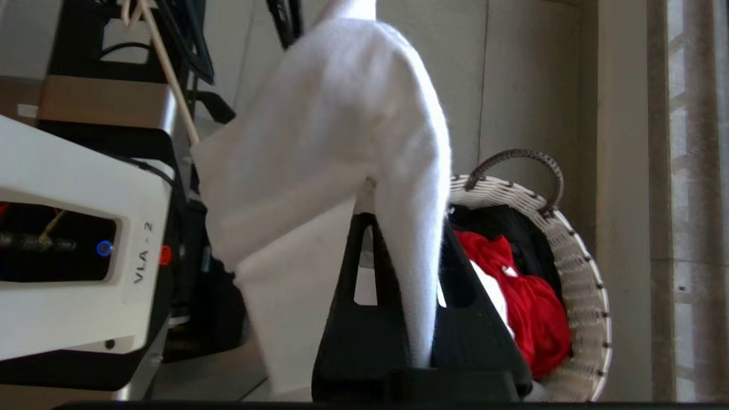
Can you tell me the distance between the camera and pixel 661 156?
639 millimetres

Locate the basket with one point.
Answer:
[581,257]

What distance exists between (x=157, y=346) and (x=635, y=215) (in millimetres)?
805

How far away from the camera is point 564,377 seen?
539 millimetres

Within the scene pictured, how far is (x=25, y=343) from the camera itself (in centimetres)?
24.1

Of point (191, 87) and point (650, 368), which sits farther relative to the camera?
point (650, 368)

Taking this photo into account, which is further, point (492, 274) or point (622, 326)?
point (622, 326)

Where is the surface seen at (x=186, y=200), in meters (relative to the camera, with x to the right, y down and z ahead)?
(-0.218, -0.006, 0.443)

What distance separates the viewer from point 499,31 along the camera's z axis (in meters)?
0.974

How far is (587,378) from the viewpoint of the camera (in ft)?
1.659

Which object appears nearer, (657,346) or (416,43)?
(657,346)

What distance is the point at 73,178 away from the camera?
0.893 feet

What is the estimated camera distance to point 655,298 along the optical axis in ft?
1.995

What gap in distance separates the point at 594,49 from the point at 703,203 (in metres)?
0.474

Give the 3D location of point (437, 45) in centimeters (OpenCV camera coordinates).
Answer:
(18.2, -41.8, 96.1)

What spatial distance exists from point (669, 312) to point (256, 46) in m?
1.025

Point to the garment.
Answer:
[342, 131]

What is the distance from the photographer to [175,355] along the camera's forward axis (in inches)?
22.16

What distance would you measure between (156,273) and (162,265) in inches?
0.46
